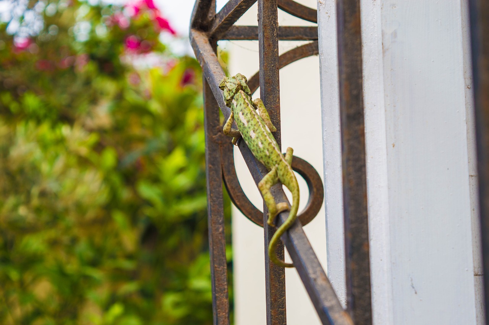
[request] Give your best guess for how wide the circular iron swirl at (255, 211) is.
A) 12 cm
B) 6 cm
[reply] A
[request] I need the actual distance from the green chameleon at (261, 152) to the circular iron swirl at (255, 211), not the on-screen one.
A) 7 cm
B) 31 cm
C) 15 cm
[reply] C
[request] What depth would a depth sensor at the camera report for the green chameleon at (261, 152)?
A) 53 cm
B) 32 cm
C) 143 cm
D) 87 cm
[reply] A
